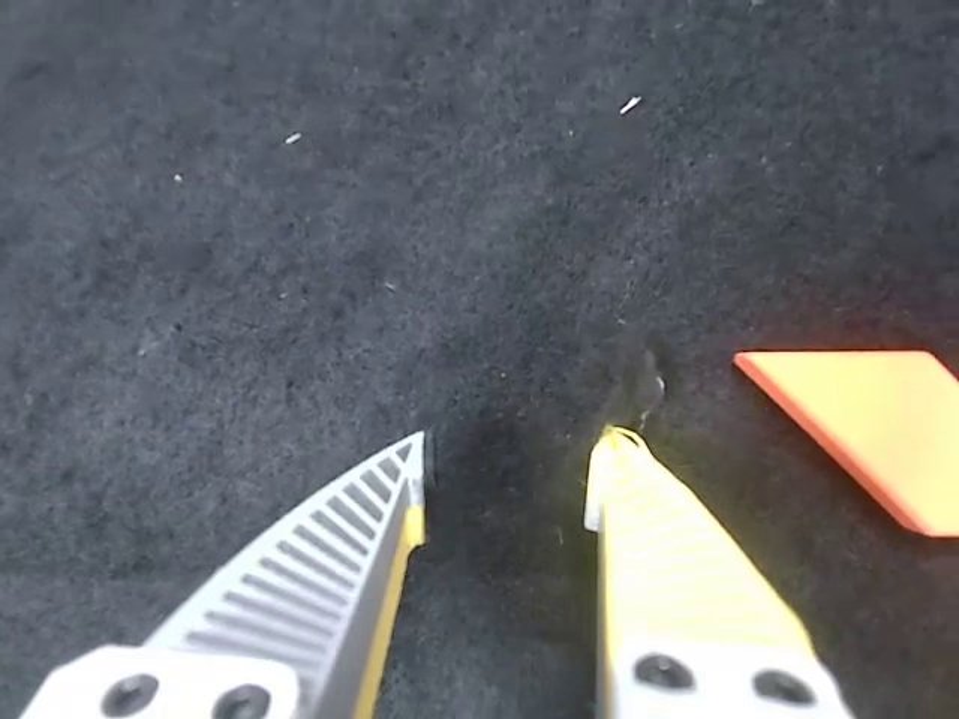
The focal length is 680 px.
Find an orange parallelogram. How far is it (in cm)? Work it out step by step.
Pixel: (875, 427)
Endpoints: (833, 459), (933, 356)
Size in the image = √((933 - 833)² + (459 - 356)²) = 144 px
True size ≈ 2.7 cm
Distance from the camera = focal length × true size / size in the image = 680 × 2.7 / 144 = 12.8 cm
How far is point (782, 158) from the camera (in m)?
0.133
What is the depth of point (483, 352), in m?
0.135
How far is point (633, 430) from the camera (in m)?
0.134
